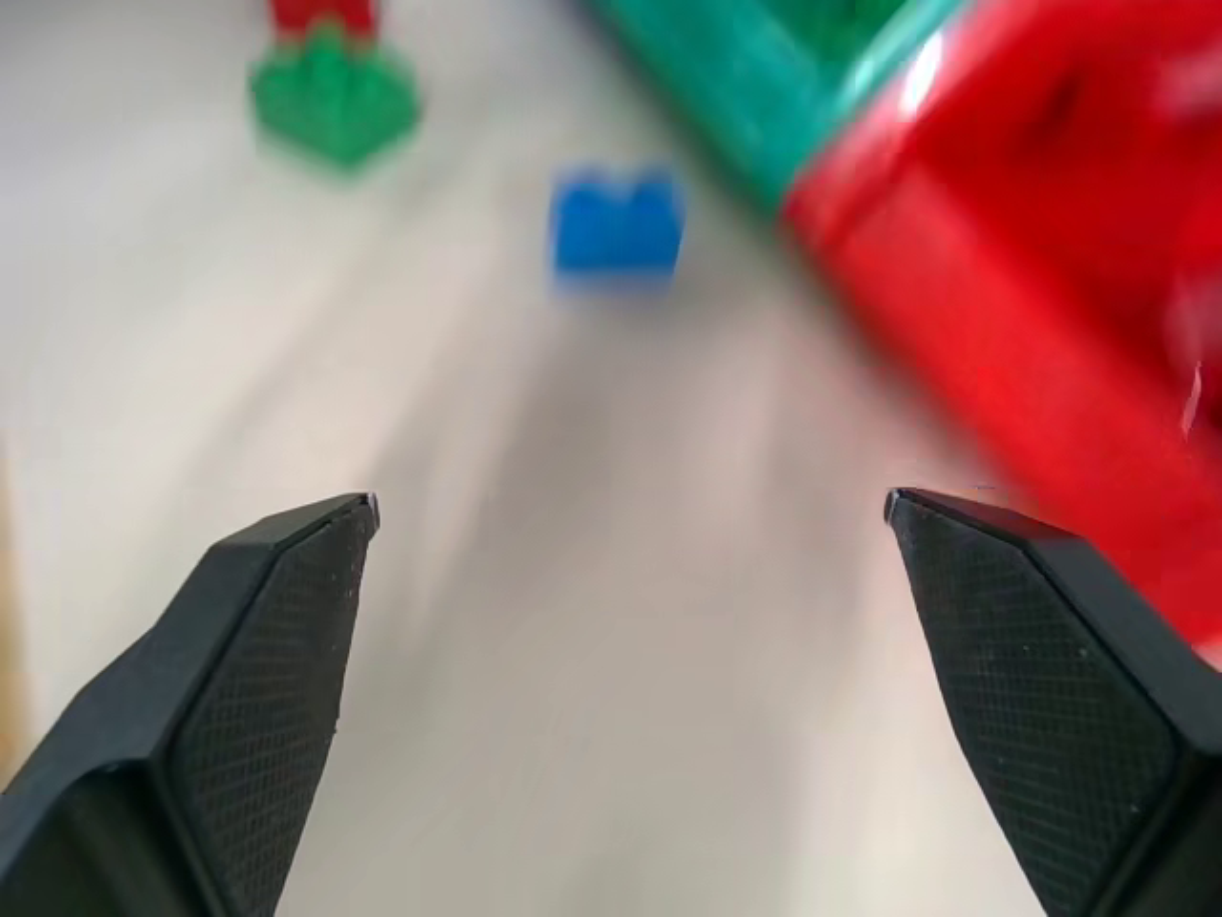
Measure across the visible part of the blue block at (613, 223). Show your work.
Actual size ≈ 3.5 cm
Endpoints: (548, 223), (682, 223)
Size in the image = 682 - 548 = 134 px
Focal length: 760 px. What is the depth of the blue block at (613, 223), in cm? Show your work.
Depth = focal length * actual size / size in the image = 760 * 3.5 / 134 = 19.9 cm
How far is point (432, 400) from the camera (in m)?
0.18
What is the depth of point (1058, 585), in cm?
6.9
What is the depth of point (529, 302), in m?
0.20
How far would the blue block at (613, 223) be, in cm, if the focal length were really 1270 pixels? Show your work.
Depth = focal length * actual size / size in the image = 1270 * 3.5 / 134 = 33.2 cm
